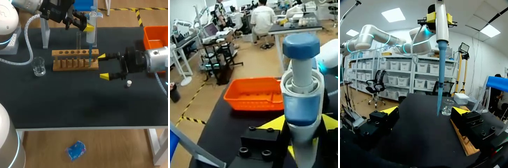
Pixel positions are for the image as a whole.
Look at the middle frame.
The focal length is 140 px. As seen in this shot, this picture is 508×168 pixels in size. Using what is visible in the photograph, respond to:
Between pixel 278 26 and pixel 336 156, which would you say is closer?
pixel 336 156

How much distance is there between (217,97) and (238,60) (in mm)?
1135

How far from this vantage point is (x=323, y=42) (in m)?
2.740

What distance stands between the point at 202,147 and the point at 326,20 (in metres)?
5.279

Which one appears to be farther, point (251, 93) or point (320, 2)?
point (320, 2)

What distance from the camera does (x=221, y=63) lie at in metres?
2.740

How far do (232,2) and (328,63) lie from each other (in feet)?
18.910

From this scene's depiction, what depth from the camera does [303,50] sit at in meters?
0.062

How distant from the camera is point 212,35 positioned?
7.157 feet

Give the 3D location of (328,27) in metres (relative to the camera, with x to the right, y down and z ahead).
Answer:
(2.251, -1.779, 3.500)

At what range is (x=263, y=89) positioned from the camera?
71.0 cm

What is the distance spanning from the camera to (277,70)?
2.292m

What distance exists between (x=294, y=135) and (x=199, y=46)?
2212mm

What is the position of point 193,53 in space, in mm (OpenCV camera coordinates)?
(-2224, -940, 4432)

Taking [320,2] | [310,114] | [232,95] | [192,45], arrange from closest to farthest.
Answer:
[310,114], [232,95], [320,2], [192,45]

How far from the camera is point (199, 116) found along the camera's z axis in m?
1.912

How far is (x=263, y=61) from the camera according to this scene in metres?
2.685
